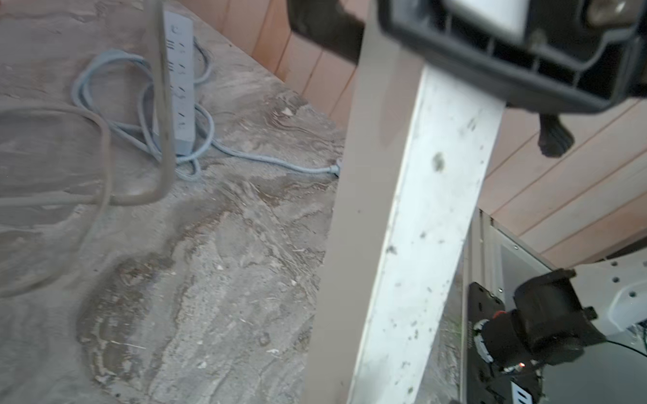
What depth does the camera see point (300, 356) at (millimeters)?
320
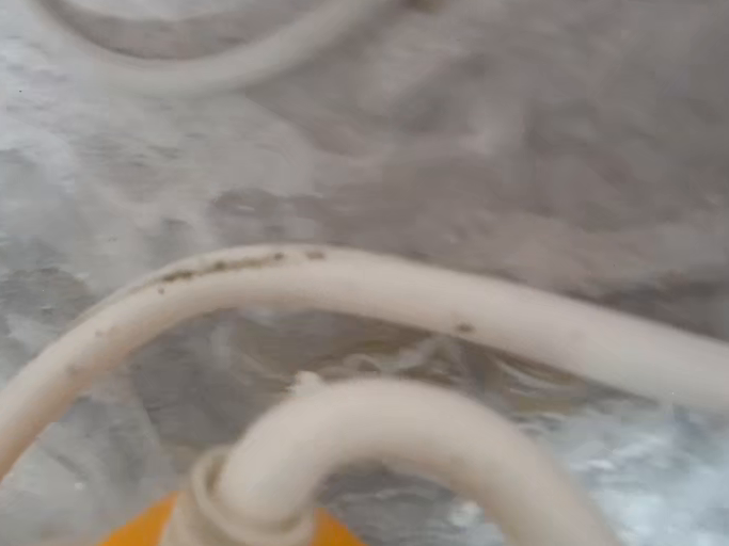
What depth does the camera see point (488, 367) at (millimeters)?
144
